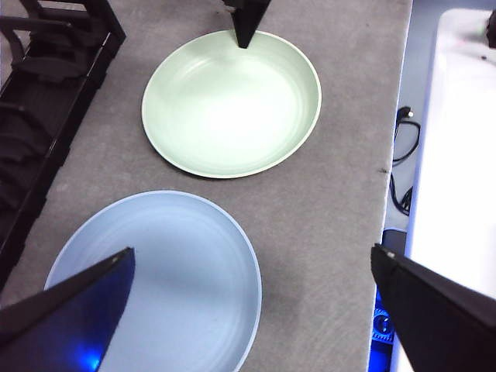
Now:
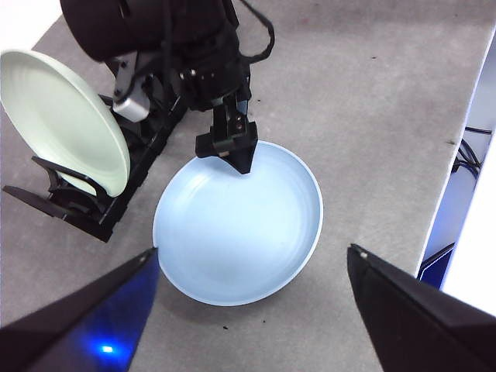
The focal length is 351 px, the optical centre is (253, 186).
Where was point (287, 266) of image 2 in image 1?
[226, 350]
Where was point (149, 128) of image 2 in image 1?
[20, 186]
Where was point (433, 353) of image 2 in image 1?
on the gripper
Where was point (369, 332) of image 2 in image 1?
on the gripper
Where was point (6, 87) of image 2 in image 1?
out of view
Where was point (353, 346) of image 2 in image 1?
out of view
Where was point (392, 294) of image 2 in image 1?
on the gripper
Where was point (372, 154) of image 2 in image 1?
[304, 192]
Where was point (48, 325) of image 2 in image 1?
on the gripper
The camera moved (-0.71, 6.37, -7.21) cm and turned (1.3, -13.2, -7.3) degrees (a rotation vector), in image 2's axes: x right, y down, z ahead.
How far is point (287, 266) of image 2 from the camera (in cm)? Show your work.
In image 1: (226, 350)
Lens distortion: small
Corrected for the turn = (226, 350) rotated by (-1.3, 13.2, 7.3) degrees = (286, 361)
Shift in y = 361 − 266 = 95 px
Pixels from centre = 361 − 186 = 175 px
Depth = (focal length × move down − pixels from centre × move ahead) / shift = (351 × 6.37 − 175 × (-7.21)) / 95 = (2235.87 − (-1261.75)) / 95 = 3497.62 / 95 = 36.8 cm
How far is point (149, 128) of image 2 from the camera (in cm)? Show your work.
In image 1: (20, 186)
Lens distortion: small
Corrected for the turn = (20, 186) rotated by (-1.3, 13.2, 7.3) degrees = (124, 172)
Shift in y = 172 − 128 = 44 px
Pixels from centre = 172 − 186 = -14 px
Depth = (focal length × move down − pixels from centre × move ahead) / shift = (351 × 6.37 − (-14) × (-7.21)) / 44 = (2235.87 − 100.94) / 44 = 2134.93 / 44 = 48.5 cm
